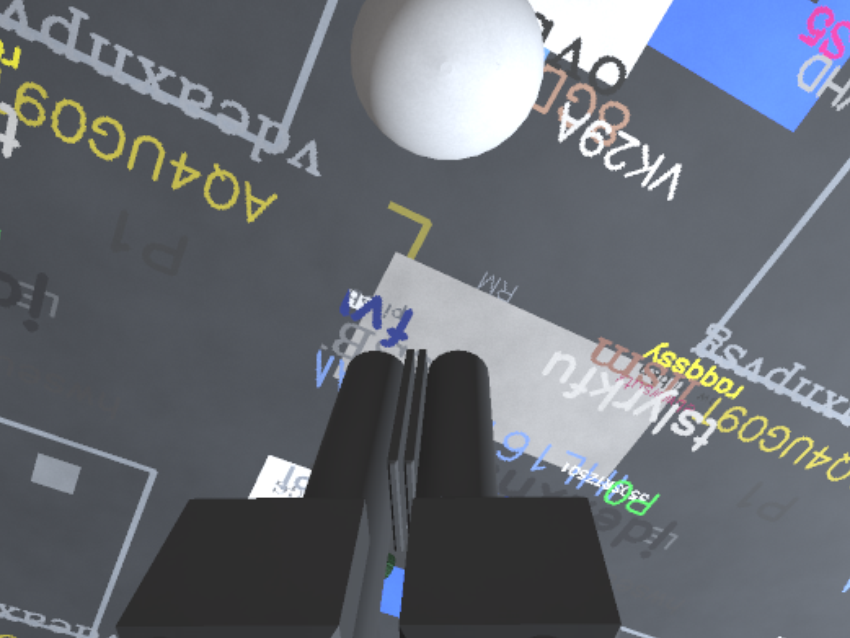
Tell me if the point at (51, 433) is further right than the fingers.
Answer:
No
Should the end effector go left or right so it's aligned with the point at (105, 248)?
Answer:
left
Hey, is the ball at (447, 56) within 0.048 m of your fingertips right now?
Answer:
No
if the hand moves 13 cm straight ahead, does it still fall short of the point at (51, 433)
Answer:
No
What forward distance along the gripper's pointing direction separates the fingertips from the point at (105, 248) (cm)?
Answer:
10.4
